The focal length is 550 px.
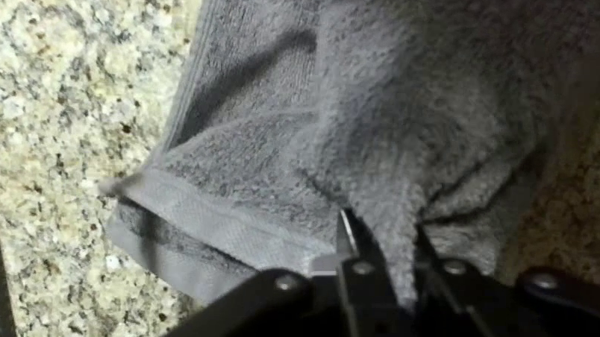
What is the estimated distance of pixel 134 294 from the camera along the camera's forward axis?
0.335 meters

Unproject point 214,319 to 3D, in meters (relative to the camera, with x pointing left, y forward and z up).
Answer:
(0.017, 0.105, -0.030)

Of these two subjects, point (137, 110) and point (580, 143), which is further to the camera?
point (580, 143)

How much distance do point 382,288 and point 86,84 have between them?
24.8 cm

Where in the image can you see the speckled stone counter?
(78, 74)

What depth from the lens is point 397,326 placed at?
98 mm

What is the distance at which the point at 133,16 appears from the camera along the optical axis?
12.17 inches

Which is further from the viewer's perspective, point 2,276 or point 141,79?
point 2,276

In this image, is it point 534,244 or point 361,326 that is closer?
point 361,326

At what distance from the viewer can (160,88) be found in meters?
0.317

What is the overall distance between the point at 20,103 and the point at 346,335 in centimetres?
27.5

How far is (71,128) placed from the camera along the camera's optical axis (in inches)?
12.36

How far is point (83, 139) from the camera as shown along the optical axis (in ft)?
1.037

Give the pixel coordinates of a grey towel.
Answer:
[413,68]

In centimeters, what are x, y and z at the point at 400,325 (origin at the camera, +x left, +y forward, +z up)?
(-1.8, 9.9, -2.9)

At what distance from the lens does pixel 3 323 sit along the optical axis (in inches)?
46.04

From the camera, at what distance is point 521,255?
0.367m

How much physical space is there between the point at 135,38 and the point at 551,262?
0.990 ft

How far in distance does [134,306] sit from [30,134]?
0.120m
